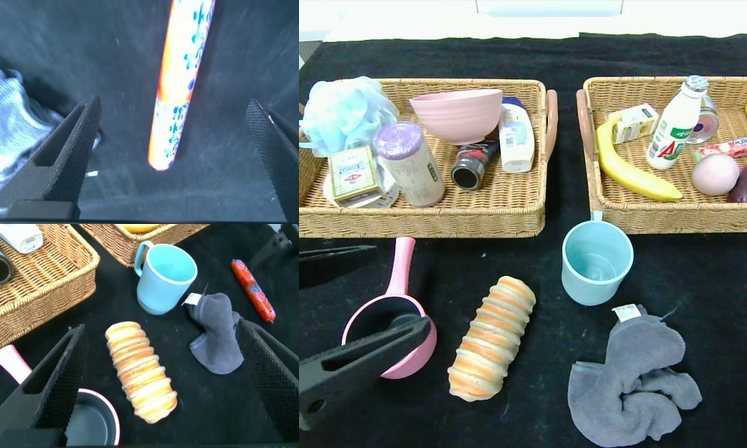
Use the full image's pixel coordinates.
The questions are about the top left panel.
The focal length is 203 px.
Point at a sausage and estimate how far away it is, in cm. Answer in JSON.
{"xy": [182, 81], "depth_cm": 14.8}
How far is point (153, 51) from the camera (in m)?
0.163
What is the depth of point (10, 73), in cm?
19.1
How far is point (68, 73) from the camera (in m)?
0.186
